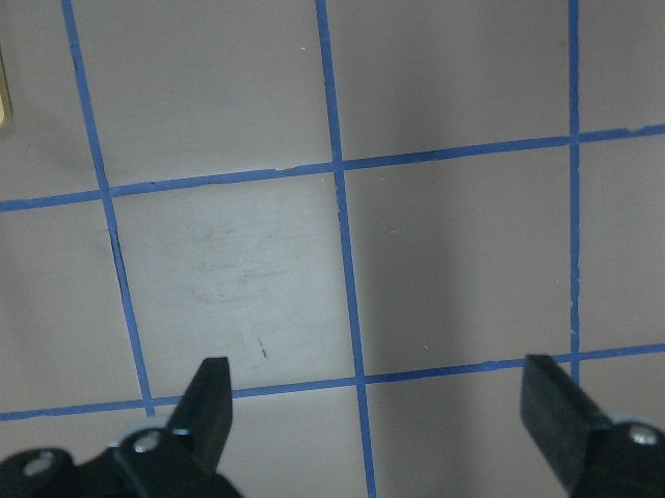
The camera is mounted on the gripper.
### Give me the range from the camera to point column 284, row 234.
about 51.1 cm

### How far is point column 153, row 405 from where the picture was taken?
about 55.0 cm

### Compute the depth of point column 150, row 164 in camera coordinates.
about 49.4 cm

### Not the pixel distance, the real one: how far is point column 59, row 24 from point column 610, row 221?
about 58.7 cm

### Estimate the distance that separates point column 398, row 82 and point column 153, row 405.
about 44.2 cm

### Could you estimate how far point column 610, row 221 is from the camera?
about 51.1 cm

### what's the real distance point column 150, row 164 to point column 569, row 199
about 43.4 cm

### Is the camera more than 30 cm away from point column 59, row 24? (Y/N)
Y

